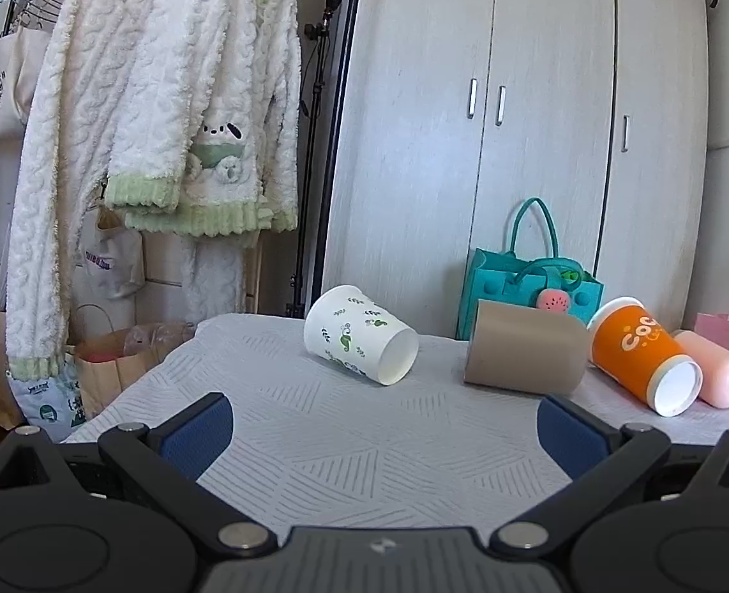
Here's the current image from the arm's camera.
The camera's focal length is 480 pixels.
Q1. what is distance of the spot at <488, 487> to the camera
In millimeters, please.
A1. About 262 millimeters.

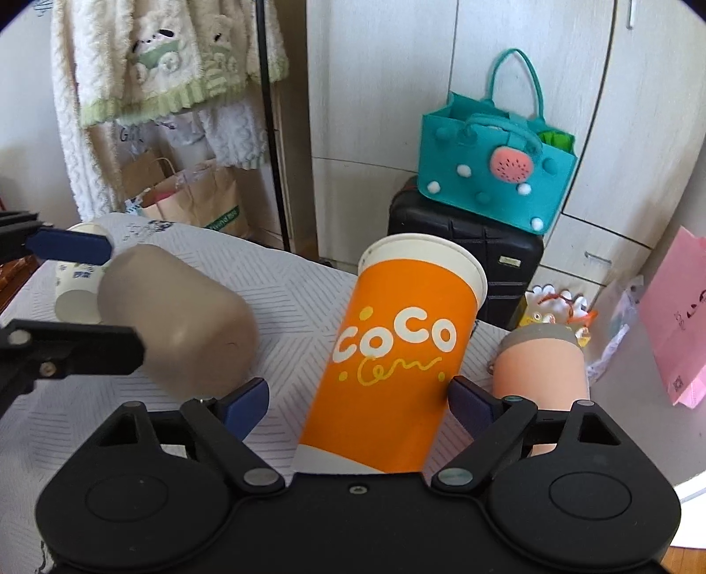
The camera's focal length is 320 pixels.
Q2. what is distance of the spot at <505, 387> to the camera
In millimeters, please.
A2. About 176 millimeters.

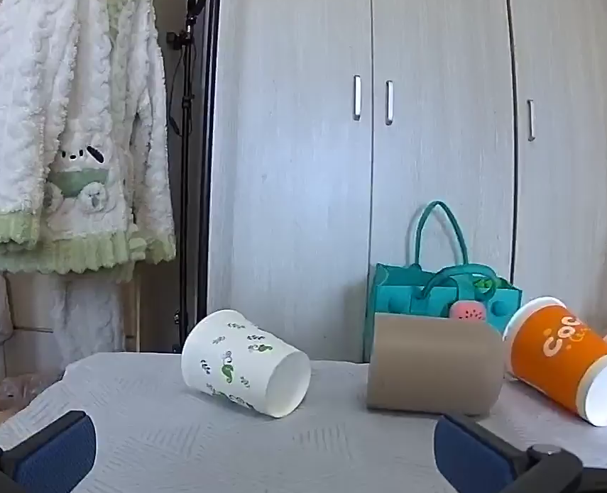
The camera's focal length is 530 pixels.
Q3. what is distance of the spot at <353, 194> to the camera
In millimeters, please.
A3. About 1145 millimeters.

